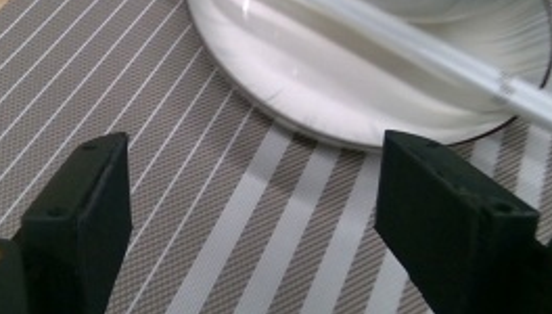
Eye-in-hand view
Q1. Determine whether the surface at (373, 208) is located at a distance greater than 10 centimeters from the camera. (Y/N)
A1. Y

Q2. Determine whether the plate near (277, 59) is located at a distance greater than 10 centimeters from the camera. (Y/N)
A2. Y

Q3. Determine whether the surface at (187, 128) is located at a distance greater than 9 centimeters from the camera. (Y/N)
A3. Y

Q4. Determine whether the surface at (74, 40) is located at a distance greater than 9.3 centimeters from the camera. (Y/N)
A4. Y

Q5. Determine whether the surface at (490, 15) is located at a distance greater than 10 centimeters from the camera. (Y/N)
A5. Y

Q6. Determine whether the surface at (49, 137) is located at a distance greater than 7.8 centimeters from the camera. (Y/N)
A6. Y

